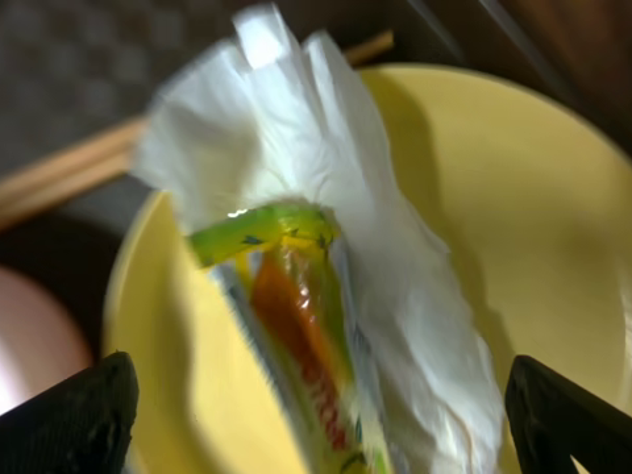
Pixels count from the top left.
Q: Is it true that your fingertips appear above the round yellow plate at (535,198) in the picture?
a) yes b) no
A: b
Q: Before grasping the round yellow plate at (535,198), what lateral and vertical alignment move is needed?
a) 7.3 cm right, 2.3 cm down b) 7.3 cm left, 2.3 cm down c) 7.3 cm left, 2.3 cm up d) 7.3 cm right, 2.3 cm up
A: d
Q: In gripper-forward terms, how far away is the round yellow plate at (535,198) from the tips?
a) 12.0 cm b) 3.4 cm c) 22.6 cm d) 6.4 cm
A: d
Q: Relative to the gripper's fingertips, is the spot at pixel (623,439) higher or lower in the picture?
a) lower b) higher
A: a
